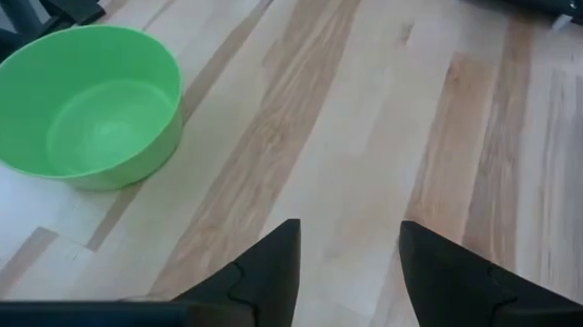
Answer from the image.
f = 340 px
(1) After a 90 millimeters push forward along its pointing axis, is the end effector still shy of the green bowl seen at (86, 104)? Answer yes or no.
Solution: yes
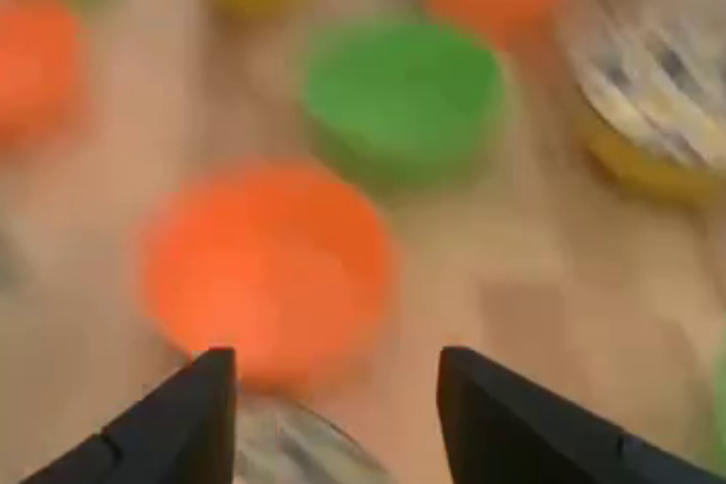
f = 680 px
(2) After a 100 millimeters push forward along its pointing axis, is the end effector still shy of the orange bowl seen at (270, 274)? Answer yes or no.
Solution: yes
